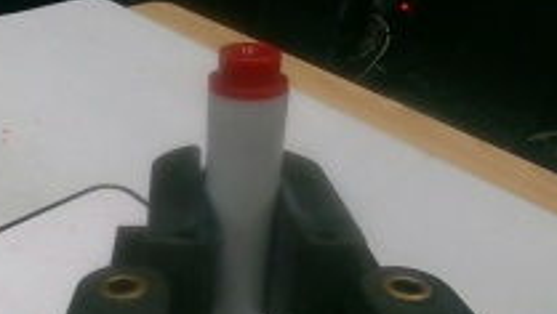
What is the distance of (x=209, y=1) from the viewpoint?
1572 millimetres

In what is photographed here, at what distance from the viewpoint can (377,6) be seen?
2010mm

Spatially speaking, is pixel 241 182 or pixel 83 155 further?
pixel 83 155

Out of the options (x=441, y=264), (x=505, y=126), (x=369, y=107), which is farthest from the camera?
(x=505, y=126)

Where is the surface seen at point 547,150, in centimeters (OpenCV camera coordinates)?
(74.9, -1.6, 178.6)

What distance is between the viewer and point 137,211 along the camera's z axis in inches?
12.79

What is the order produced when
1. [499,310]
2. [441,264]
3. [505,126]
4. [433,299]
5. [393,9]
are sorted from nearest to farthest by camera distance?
1. [433,299]
2. [499,310]
3. [441,264]
4. [505,126]
5. [393,9]

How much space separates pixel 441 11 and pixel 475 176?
5.522 ft

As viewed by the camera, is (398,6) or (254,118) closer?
(254,118)

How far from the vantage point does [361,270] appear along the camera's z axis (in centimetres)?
7.7

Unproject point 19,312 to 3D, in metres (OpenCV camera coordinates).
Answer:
(-0.117, 0.071, 0.246)

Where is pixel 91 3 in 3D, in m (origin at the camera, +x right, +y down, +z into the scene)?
(-0.198, -0.163, 0.597)

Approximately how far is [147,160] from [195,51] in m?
0.193

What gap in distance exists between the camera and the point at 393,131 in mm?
513

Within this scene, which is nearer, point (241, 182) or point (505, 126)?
point (241, 182)

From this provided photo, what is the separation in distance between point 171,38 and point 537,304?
38.1cm

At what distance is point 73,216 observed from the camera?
1.015 feet

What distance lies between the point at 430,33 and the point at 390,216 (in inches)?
70.04

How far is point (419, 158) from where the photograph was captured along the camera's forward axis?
44.4 cm

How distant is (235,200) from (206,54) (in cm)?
46.8

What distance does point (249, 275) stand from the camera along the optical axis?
0.091 metres

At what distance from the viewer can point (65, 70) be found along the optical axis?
46.1 centimetres

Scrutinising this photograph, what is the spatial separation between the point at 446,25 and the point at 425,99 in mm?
245
